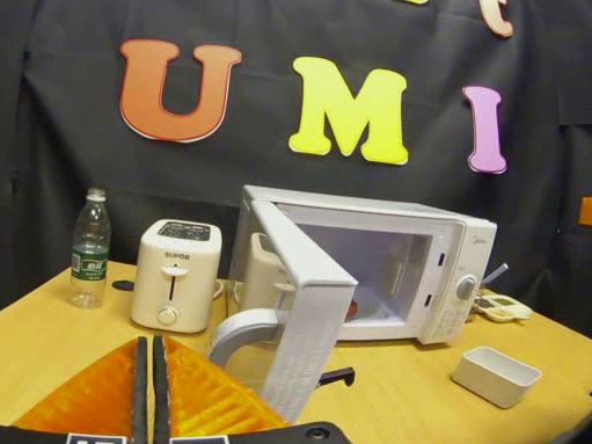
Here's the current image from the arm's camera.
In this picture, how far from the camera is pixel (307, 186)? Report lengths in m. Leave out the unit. 0.915
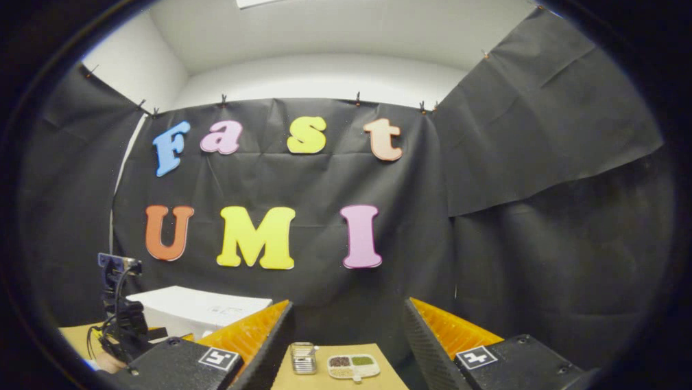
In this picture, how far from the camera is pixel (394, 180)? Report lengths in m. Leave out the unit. 0.991
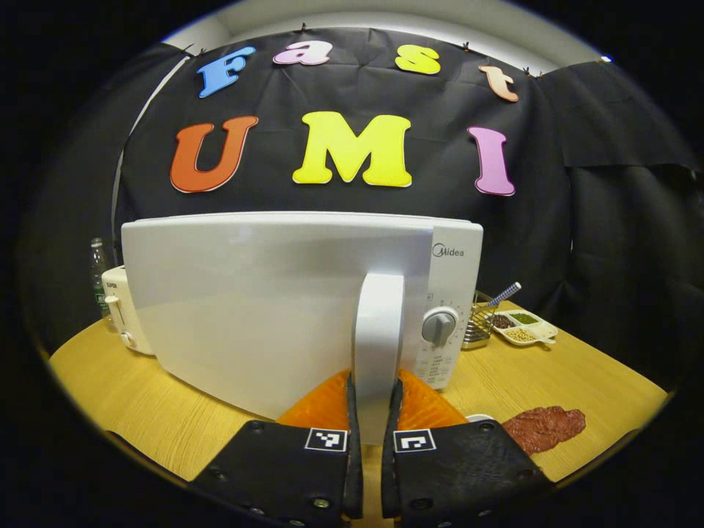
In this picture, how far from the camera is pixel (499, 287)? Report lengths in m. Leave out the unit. 0.645
